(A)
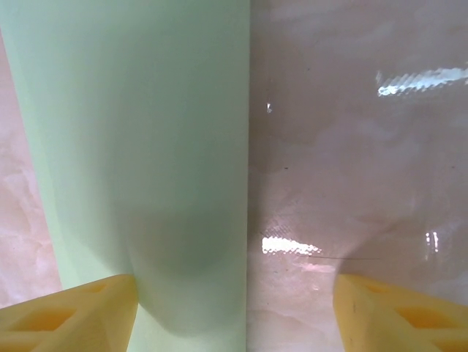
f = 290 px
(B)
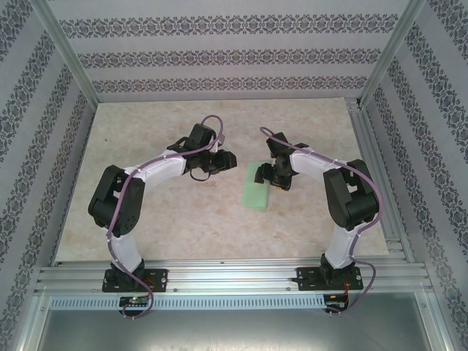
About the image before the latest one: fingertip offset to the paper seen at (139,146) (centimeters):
left 3, up 4, forward 1
